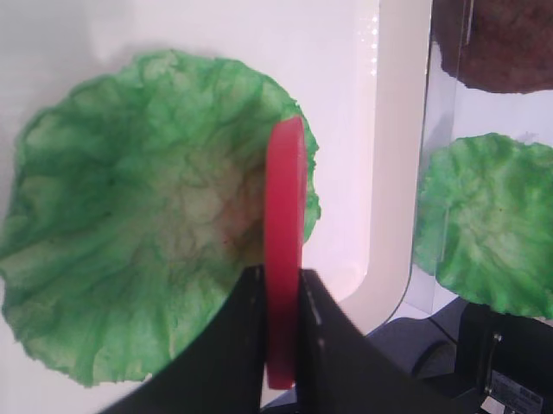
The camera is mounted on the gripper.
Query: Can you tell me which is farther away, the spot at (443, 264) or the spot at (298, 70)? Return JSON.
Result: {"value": "spot at (443, 264)"}
